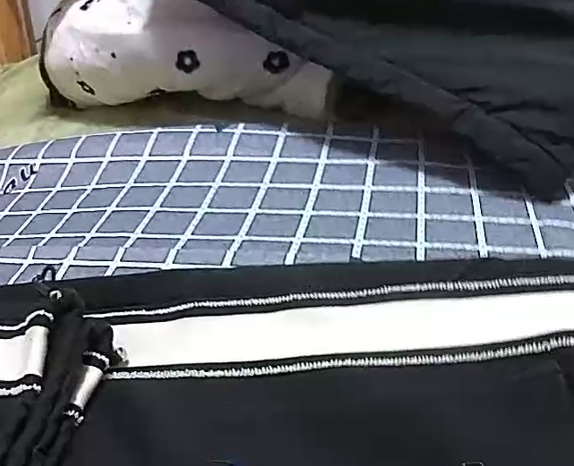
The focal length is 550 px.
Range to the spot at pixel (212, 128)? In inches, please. Approx. 21.0 inches.
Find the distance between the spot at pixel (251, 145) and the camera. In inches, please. Approx. 20.0 inches.
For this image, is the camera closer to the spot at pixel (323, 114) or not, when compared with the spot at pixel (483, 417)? Nope.
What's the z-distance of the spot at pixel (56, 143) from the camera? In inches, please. Approx. 21.8 inches.
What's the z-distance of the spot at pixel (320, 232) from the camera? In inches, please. Approx. 15.7 inches.
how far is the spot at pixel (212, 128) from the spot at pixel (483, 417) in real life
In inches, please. Approx. 15.5 inches.
